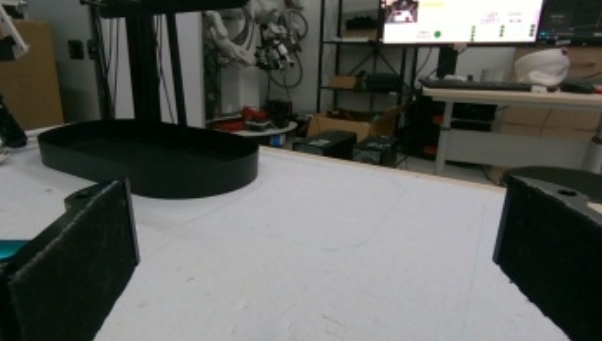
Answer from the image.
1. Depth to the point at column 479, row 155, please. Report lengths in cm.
161.7
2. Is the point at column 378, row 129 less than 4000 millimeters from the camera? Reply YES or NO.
YES
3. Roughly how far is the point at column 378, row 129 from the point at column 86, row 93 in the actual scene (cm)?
179.4
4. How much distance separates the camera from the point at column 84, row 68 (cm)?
157.4
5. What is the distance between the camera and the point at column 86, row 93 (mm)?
1601
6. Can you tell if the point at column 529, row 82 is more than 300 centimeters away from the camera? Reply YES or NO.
NO
